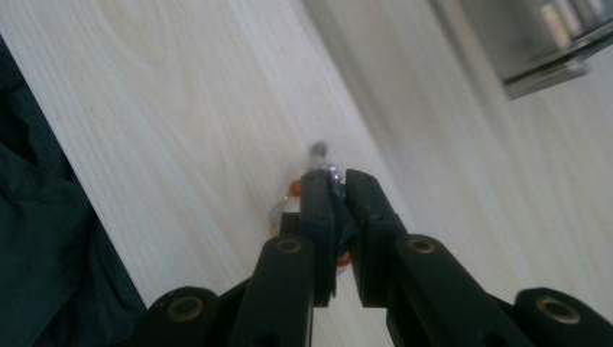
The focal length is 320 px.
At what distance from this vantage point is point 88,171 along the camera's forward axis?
0.16 m

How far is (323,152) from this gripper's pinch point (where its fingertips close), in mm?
64

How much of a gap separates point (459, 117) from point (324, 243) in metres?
0.15

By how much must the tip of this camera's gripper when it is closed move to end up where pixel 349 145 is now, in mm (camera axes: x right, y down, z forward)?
(15, -22, 64)

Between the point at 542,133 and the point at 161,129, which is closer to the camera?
the point at 161,129

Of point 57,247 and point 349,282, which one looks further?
point 57,247

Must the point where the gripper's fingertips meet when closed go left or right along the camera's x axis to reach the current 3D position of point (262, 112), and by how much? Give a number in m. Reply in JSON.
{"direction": "left", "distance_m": 0.033}

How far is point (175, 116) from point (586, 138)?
0.808 feet

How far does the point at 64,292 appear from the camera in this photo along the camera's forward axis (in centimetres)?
21.9

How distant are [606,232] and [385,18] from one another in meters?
0.19

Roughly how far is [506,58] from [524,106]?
0.102 ft

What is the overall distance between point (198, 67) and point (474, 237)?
0.603ft

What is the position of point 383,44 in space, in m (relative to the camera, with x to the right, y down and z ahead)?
(0.045, -0.075, 0.181)

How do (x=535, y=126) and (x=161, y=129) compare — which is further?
(x=535, y=126)

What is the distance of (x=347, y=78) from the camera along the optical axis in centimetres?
17.8

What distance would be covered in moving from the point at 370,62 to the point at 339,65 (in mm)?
19

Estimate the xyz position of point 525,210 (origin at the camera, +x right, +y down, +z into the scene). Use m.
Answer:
(0.132, 0.022, 0.188)

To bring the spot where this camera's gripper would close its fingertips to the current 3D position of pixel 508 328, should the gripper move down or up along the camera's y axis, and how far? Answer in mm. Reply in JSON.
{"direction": "down", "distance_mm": 17}

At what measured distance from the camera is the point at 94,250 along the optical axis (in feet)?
0.78

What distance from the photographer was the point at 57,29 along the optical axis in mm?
161

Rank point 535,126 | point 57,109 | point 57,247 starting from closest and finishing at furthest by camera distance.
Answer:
1. point 57,109
2. point 535,126
3. point 57,247

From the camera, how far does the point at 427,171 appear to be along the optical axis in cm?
18.1

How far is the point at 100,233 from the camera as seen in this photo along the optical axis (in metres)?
0.24

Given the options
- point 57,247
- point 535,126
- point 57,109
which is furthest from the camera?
point 57,247

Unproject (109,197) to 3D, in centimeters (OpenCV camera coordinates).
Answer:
(-10.1, 1.2, 16.1)

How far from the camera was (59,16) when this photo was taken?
161mm

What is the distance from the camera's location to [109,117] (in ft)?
0.53
